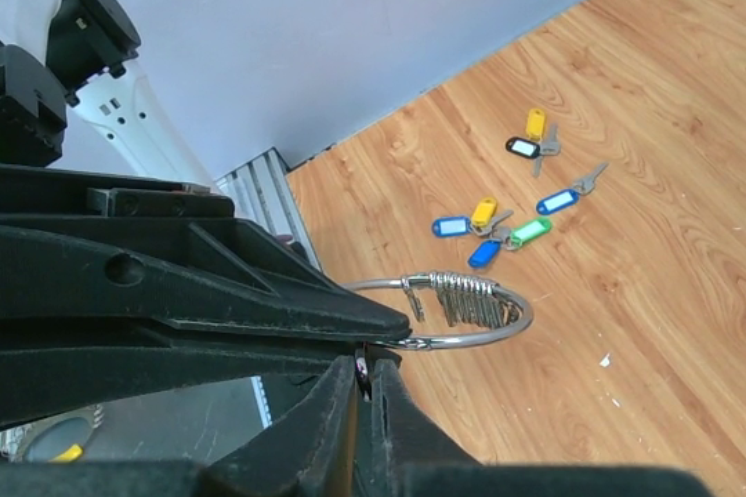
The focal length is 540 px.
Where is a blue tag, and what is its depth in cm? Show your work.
Pixel: (480, 260)
Edge pixels: (473, 268), (496, 240)
Span in pixels = sqrt((496 - 473)^2 + (268 - 240)^2) = 36 px
True span ≈ 4.3 cm
Depth = focal length * true span / span in pixels = 540 * 4.3 / 36 = 64.5 cm
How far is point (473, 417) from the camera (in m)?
0.537
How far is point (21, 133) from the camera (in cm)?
22.9
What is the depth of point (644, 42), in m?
0.692
